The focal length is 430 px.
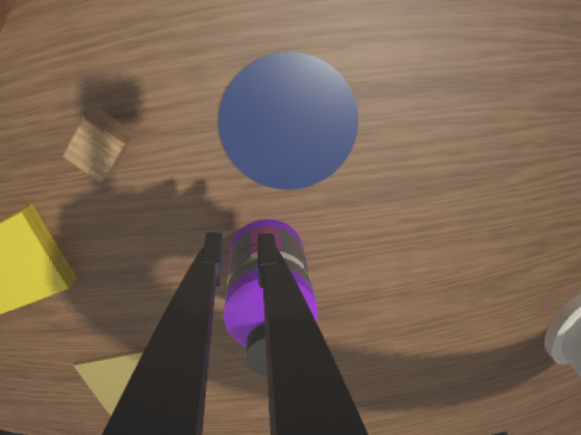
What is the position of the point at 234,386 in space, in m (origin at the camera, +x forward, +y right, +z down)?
(0.393, -0.052, 0.167)

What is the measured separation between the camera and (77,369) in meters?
0.368

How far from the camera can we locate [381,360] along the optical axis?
1.295 feet

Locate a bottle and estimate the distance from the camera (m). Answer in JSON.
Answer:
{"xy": [247, 288], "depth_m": 0.245}

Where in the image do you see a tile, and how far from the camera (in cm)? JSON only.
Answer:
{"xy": [108, 375], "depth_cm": 37.2}

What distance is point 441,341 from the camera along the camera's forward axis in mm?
394

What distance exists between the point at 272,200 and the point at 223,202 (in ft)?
0.122

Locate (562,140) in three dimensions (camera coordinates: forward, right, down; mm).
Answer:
(323, 245, -63)

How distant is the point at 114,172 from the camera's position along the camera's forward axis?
0.987 feet

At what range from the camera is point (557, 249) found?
367 mm

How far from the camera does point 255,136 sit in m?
0.296

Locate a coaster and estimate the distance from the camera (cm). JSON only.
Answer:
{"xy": [289, 120], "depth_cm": 29.4}

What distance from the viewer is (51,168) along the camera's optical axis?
294 mm

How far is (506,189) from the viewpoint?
33.6cm

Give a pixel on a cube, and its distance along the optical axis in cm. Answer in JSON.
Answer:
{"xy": [98, 144], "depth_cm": 25.8}
